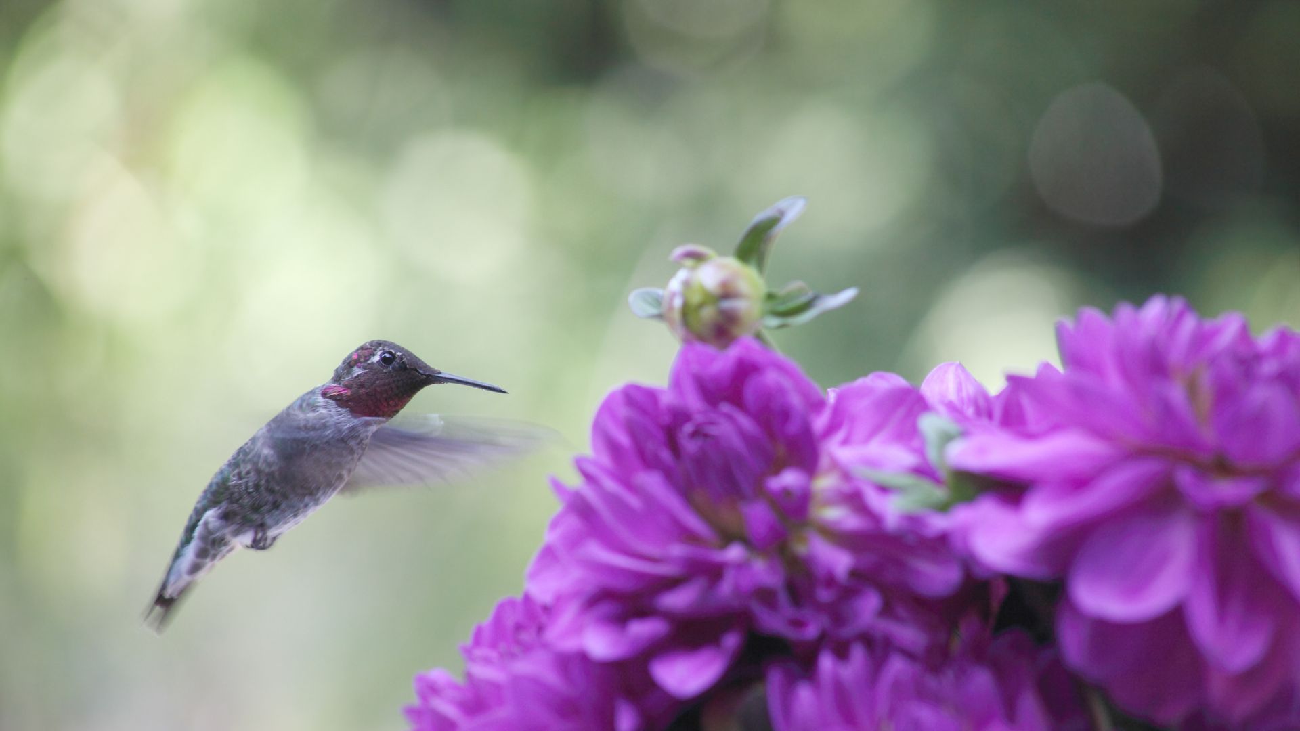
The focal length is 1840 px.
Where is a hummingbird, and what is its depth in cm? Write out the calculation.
Location: (333, 461)
Edges: (146, 613), (497, 386)
Size in the image = sqrt((497 - 146)^2 + (613 - 386)^2) = 418 px
Actual size: about 9.2 cm
Distance = focal length * actual size / size in the image = 1840 * 9.2 / 418 = 40.5 cm
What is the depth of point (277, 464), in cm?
39.8
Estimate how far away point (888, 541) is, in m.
0.236
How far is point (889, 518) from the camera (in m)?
0.232
